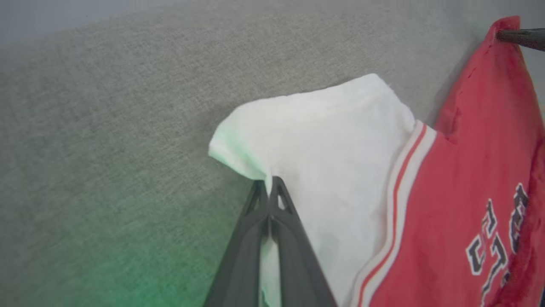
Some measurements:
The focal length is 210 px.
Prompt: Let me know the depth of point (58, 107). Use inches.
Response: About 4.0 inches.

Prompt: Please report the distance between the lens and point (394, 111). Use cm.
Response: Point (394, 111) sits about 15.5 centimeters away.

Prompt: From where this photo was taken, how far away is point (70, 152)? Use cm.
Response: Looks like 9.7 centimeters.

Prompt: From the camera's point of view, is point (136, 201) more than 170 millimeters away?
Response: No.

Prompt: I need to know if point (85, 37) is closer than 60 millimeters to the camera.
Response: No.

